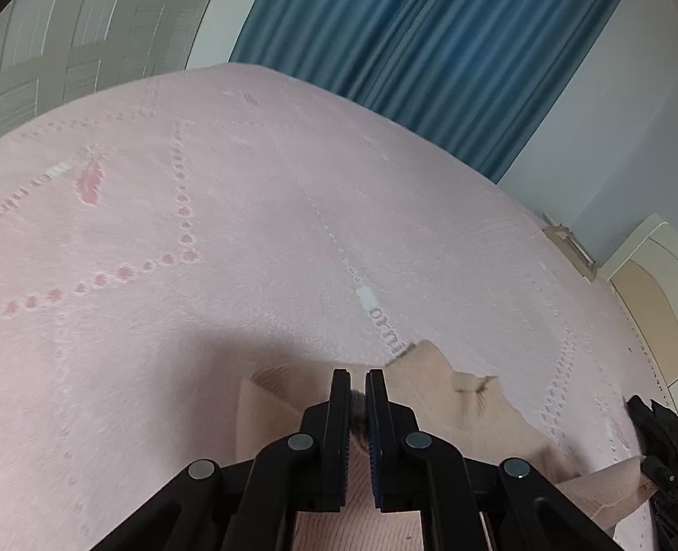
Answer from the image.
Determine whether point <505, 72> or point <384, 340> is closer to the camera. Answer in a sentence. Answer: Comparing point <505, 72> and point <384, 340>, the smaller distance from the camera belongs to point <384, 340>.
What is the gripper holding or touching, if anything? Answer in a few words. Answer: Apparently a beige knit garment
Say whether point <162, 243> sits closer to the lens than point <154, 428> does. (Y/N) Answer: N
Would you say point <503, 381> or the small beige ribbed knit garment at pixel <469, 404> is farther from the camera? Answer in a sentence. Answer: Looking at point <503, 381> and the small beige ribbed knit garment at pixel <469, 404>, the one further back is point <503, 381>.
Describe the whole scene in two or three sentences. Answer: A black two-fingered gripper reaches over a bed with a pale pink patterned cover, where a beige knit garment is lying. Behind the bed are a blue curtain, plain pale walls and light-coloured panelled doors. At the right are a cream and tan headboard and part of another black device near the garment's edge.
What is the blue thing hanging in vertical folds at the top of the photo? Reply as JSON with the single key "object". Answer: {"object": "curtain"}
Could you estimate how far the pink bedspread at pixel <206, 259> is from the camera? Answer in a sentence. Answer: Seen from the camera, the pink bedspread at pixel <206, 259> lies at a depth of 0.294 meters.
